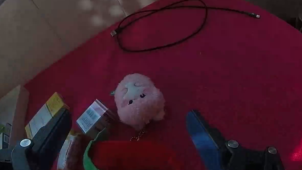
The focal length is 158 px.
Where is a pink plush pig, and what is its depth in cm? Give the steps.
Pixel: (139, 101)
Endpoints: (117, 111), (159, 89)
Size in pixels = √((159 − 117)² + (111 − 89)²) = 47 px
Real size ≈ 6.1 cm
Distance = focal length × real size ÷ size in pixels = 158 × 6.1 ÷ 47 = 20.5 cm
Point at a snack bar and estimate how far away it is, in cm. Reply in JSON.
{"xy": [70, 155], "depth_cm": 19.4}
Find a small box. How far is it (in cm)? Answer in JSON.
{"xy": [95, 118], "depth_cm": 20.7}
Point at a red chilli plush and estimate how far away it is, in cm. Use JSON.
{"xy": [131, 156], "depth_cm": 14.5}
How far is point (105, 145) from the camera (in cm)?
15.6
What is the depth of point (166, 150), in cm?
14.9
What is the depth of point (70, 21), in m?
0.406
